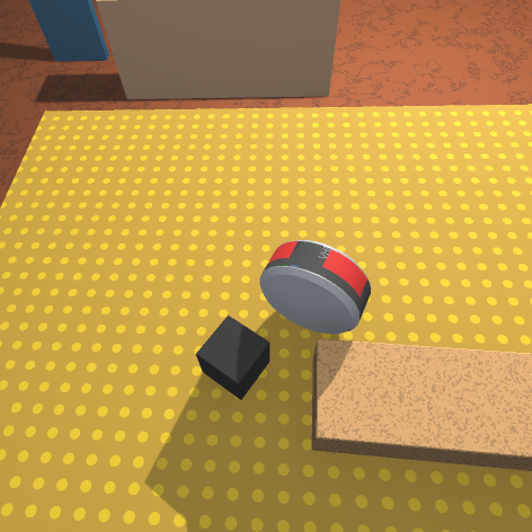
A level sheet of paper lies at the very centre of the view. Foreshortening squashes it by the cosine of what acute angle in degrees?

33

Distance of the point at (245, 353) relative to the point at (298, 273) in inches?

2.9

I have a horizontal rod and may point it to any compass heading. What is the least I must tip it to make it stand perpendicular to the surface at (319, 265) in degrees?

86

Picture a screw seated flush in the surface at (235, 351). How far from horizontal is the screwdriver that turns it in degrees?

90

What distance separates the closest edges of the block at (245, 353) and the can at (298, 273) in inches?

1.4

